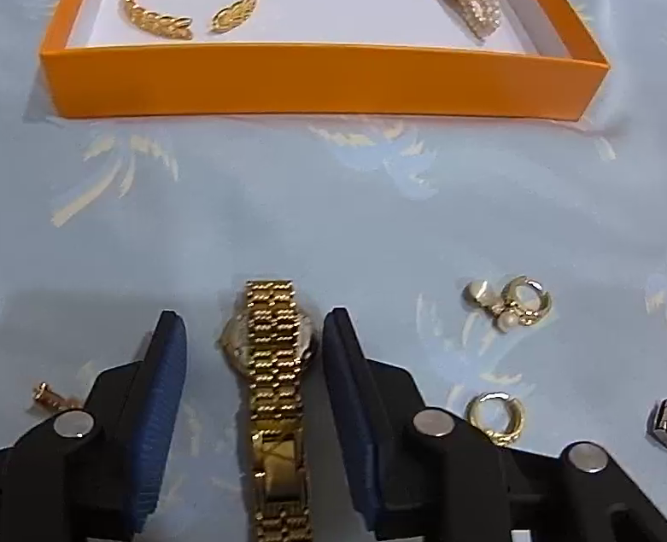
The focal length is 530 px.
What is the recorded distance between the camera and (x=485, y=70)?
164mm

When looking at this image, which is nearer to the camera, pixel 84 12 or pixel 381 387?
pixel 381 387

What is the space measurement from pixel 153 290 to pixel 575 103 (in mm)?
166

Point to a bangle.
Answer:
[190, 3]

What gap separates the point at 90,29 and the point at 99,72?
0.192ft

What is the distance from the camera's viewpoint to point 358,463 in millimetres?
82

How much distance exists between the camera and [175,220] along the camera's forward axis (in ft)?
0.478

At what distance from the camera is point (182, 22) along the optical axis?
0.184 meters

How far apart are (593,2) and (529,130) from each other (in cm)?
12.8

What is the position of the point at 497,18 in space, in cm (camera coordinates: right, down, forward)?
(7.7, -10.8, 20.6)

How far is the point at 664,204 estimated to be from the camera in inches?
7.02

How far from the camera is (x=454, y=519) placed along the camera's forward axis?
0.204ft

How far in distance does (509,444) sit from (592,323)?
4.9 centimetres

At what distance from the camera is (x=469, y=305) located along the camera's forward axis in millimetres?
146

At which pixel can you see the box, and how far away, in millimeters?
(320, 76), 159 millimeters

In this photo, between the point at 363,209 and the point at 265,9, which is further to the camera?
the point at 265,9

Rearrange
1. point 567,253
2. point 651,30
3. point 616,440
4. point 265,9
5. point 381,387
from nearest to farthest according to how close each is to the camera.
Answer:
point 381,387 → point 616,440 → point 567,253 → point 265,9 → point 651,30

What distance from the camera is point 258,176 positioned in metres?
0.158

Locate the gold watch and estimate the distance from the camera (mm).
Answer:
[274, 402], 118 mm

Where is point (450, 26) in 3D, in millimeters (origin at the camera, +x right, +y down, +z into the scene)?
(56, -108, 216)
